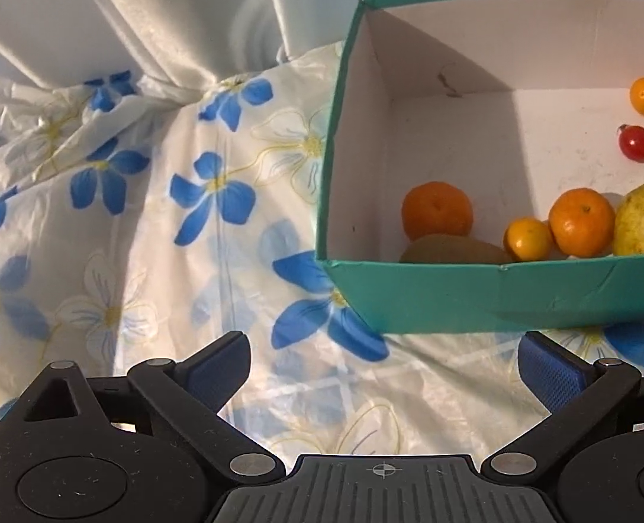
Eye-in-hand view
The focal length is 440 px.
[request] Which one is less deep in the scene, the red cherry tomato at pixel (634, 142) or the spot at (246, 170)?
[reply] The red cherry tomato at pixel (634, 142).
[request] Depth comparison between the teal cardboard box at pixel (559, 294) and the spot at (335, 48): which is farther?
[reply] The spot at (335, 48).
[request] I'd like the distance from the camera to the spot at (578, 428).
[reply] ~2.6 inches.
